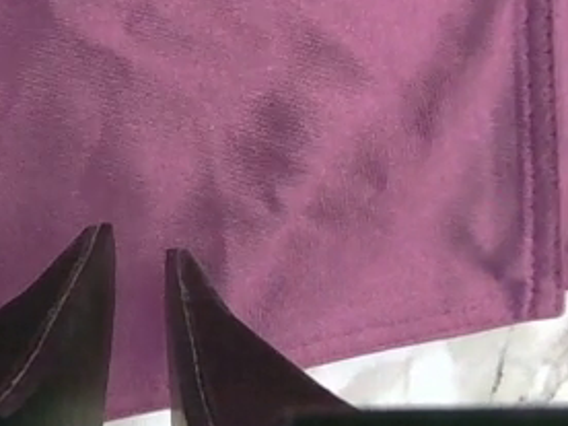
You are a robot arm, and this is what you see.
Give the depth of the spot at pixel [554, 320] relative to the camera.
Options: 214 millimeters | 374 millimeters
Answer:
214 millimeters
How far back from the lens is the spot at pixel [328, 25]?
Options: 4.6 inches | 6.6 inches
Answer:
6.6 inches
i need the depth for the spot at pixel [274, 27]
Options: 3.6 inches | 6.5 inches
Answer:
6.5 inches
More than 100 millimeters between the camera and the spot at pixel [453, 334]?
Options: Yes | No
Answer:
Yes
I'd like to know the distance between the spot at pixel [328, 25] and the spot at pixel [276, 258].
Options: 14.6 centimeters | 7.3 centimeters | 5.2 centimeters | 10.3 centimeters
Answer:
5.2 centimeters
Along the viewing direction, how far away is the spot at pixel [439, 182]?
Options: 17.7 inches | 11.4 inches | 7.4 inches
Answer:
7.4 inches
